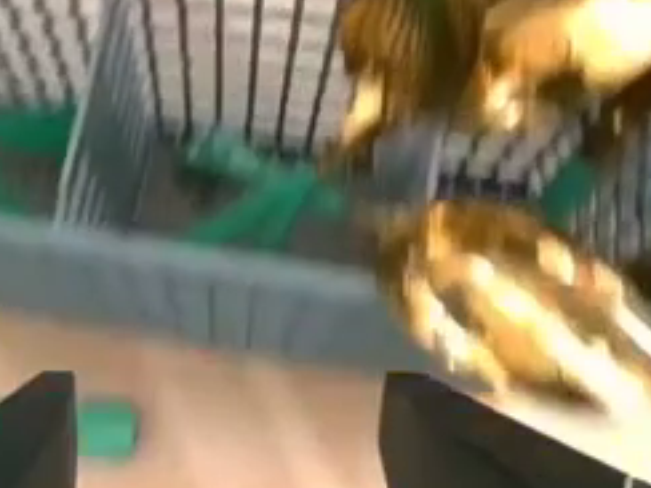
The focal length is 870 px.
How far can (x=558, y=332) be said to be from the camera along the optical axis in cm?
18.8

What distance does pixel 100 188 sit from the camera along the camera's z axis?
264 mm

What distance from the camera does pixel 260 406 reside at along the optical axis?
1.066 feet

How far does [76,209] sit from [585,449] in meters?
0.205

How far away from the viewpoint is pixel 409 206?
0.719ft

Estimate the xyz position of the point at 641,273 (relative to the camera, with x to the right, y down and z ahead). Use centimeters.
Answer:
(7.2, 0.7, 22.3)

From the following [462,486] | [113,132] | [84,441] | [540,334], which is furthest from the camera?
[84,441]

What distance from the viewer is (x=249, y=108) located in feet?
1.040

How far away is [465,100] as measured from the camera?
0.717 ft

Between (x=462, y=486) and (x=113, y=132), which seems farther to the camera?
(x=113, y=132)

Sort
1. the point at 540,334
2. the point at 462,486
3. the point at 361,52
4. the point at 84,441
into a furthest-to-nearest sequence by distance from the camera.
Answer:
1. the point at 84,441
2. the point at 361,52
3. the point at 540,334
4. the point at 462,486

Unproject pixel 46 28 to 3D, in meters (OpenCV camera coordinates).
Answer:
(-0.092, -0.072, 0.278)

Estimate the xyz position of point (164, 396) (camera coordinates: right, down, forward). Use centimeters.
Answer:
(-6.1, 5.7, 32.1)

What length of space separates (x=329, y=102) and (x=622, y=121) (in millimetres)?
113

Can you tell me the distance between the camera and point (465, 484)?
87 mm

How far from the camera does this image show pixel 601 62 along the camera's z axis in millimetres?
208

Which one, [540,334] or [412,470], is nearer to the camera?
[412,470]

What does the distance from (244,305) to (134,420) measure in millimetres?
109

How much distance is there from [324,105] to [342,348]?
0.091 m

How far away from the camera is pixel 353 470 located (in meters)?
0.322

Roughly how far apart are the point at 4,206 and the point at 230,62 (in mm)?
101

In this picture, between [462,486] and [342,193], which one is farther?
[342,193]

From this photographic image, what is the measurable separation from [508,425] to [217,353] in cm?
24.4
